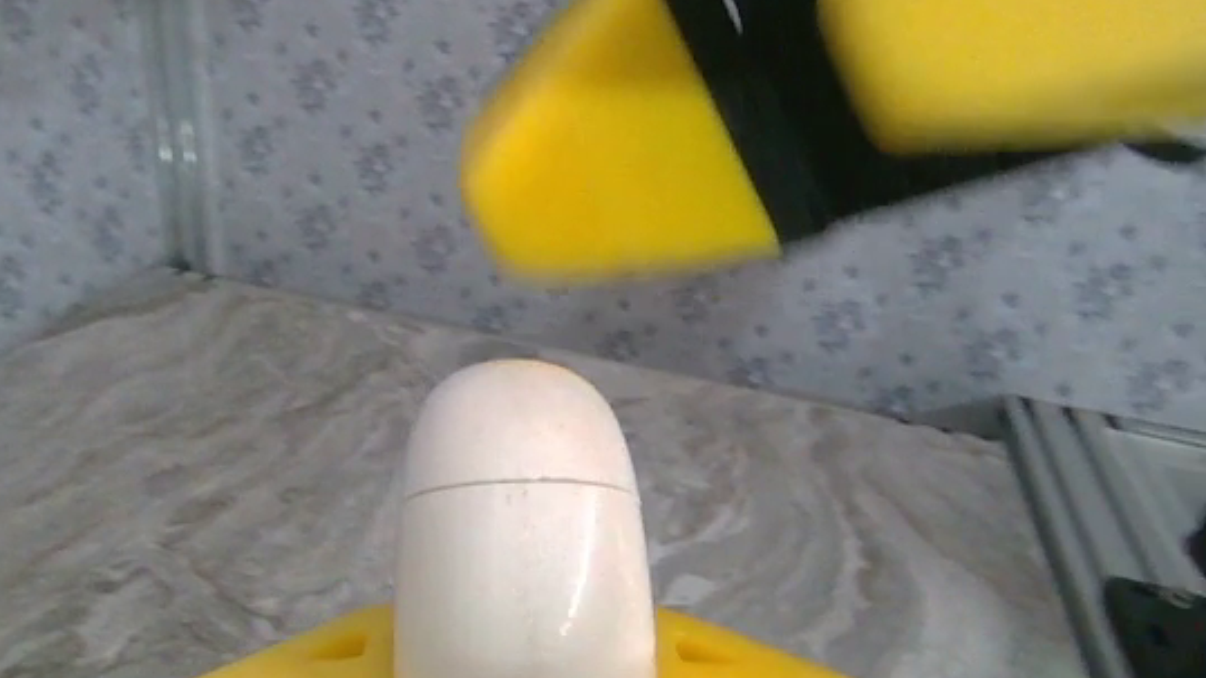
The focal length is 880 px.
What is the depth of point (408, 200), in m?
0.74
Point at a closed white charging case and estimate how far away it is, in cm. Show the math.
Position in the image: (520, 580)
Edges: (394, 614), (654, 614)
Size in pixels = 654 - 394 = 260 px
Real size ~ 1.9 cm
Distance from the camera = focal length * real size / size in pixels = 880 * 1.9 / 260 = 6.4 cm
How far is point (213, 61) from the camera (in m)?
0.74
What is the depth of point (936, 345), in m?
0.68
